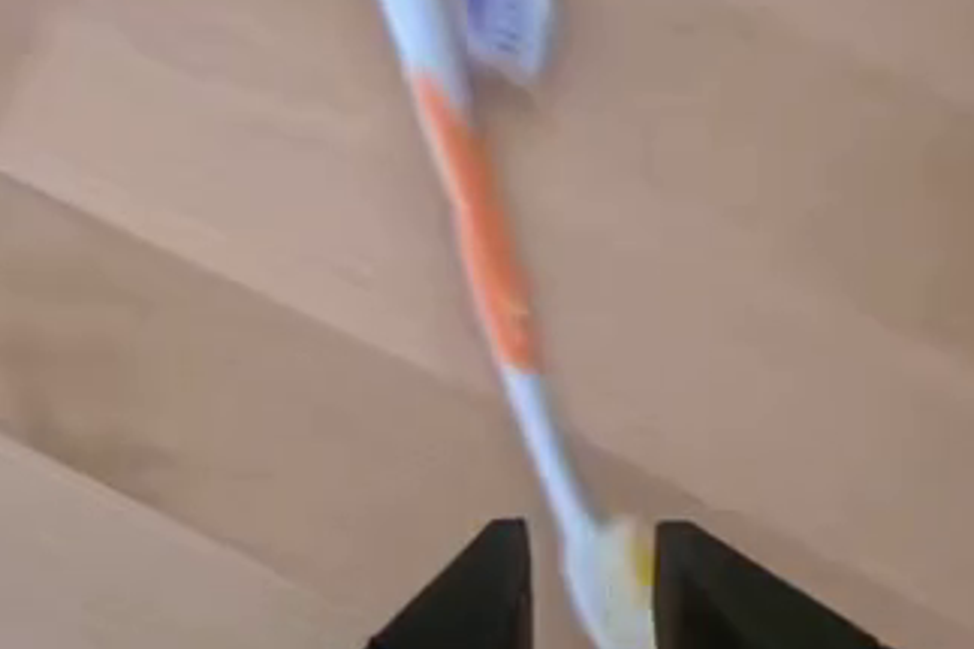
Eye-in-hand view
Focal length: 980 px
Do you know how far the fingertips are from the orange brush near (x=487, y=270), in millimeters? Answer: Approximately 97 mm.
